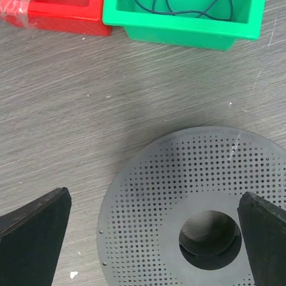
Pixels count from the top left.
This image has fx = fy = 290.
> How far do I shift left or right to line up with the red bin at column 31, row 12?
left: 0.094m
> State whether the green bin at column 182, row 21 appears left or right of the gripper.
right
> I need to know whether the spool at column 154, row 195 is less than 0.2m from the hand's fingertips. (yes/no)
yes
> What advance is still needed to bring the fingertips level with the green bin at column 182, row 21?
0.140m
